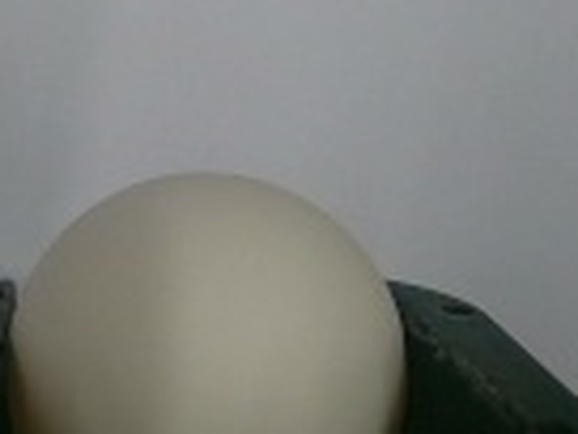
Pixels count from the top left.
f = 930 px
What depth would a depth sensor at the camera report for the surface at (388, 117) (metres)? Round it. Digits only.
0.29
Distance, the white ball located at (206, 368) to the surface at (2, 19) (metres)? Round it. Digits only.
0.23
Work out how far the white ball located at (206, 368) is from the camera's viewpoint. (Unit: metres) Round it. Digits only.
0.07
